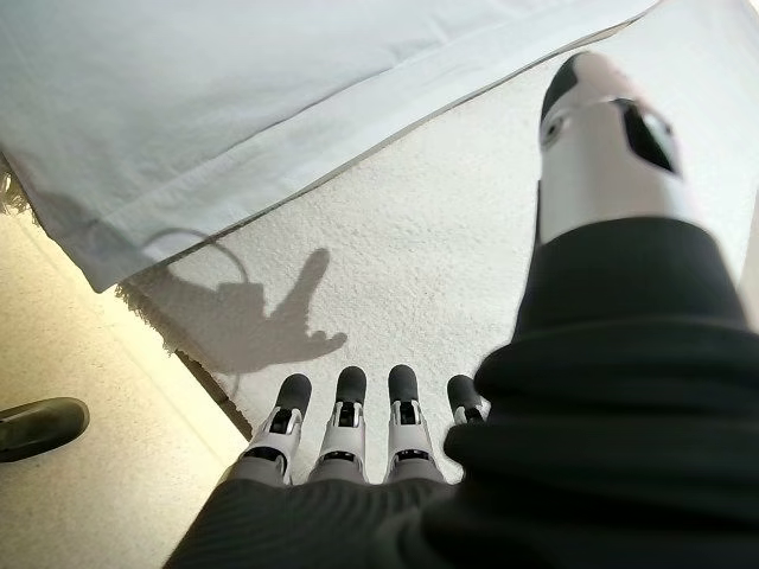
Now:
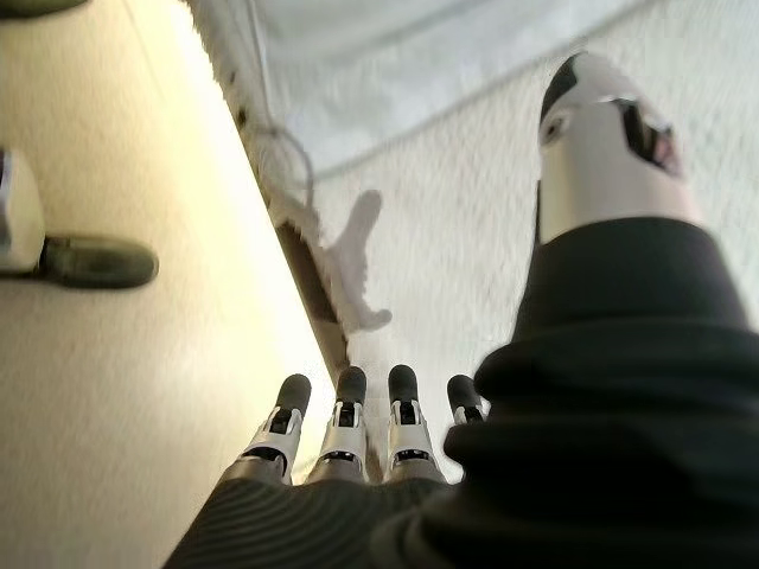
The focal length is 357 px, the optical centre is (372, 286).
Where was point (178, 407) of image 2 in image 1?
[143, 531]
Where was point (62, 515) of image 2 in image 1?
out of view
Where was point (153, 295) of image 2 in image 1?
[91, 440]
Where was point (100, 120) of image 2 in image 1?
[3, 308]
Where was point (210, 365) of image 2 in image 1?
[161, 482]
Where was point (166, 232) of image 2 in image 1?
[88, 381]
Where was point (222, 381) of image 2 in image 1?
[177, 492]
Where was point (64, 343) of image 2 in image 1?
[22, 511]
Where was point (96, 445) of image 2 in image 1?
out of view
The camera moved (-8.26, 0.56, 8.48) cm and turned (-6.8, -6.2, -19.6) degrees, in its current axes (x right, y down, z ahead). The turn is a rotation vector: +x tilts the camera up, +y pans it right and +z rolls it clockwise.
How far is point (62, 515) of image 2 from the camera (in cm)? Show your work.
Match in image 1: out of view, so can't triangulate
Depth ≈ 34.4 cm
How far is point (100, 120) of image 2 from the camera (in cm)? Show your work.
Match in image 1: (3, 308)
Lens distortion: small
With the camera's turn undone = (3, 308) rotated by (6.8, 6.2, 19.6) degrees = (88, 157)
Parallax in y = 157 - 120 = 37 px
Pixels from centre = 157 - 286 = -129 px
Depth = (focal length * move down - pixels from centre * move ahead) / parallax = (357 * 0.56 - (-129) * 8.48) / 37 = (199.92 - (-1093.92)) / 37 = 1293.84 / 37 = 35.0 cm
